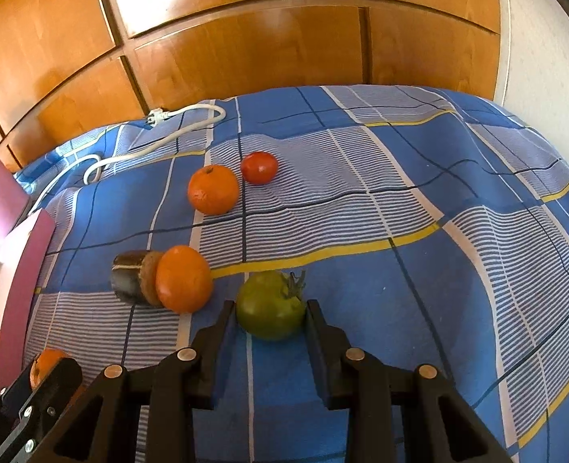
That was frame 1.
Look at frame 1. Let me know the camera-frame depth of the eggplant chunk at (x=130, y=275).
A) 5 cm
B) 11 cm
B
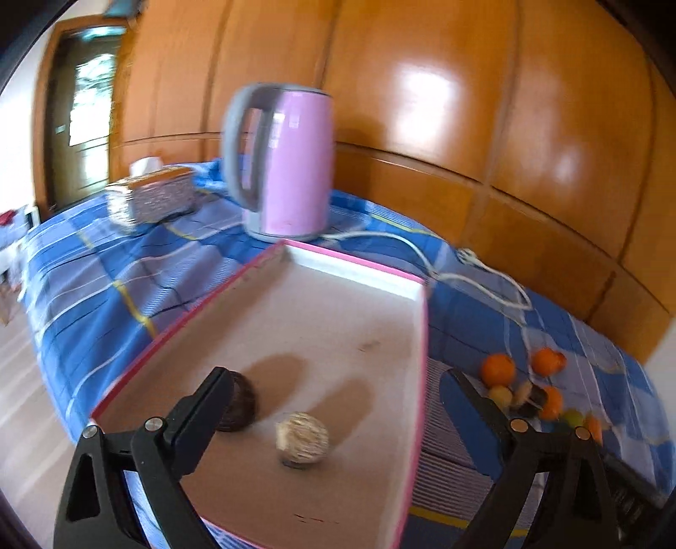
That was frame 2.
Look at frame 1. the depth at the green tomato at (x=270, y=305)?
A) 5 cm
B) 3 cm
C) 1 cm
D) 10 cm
D
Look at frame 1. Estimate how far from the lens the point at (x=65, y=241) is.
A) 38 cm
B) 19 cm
B
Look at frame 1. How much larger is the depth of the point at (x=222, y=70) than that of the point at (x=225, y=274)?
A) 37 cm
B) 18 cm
B
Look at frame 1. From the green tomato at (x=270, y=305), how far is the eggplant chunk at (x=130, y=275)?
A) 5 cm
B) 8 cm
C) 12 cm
B
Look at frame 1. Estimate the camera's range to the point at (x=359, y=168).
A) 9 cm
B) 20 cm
B
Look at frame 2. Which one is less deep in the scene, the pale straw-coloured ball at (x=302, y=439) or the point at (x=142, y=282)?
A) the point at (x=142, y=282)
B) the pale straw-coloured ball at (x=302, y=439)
B
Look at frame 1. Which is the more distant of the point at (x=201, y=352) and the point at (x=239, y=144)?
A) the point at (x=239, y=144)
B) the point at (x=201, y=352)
A
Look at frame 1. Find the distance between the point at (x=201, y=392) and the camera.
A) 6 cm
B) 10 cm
A
